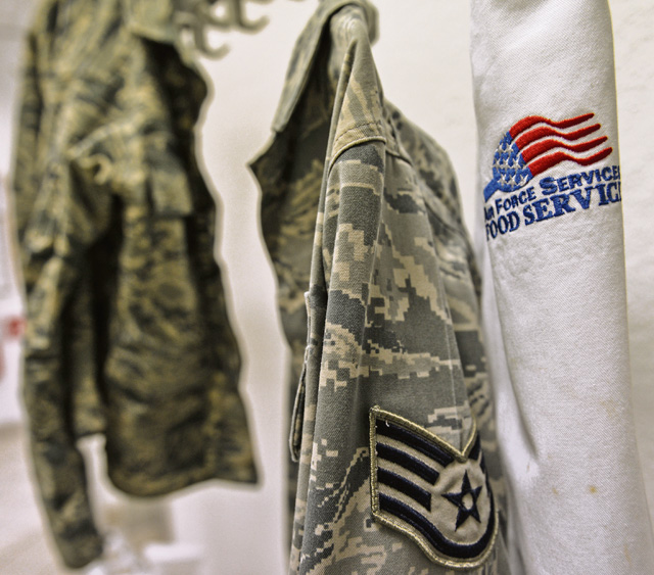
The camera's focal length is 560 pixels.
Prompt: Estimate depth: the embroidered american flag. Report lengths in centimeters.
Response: From the viewpoint of this photo, the embroidered american flag is 26.2 centimeters away.

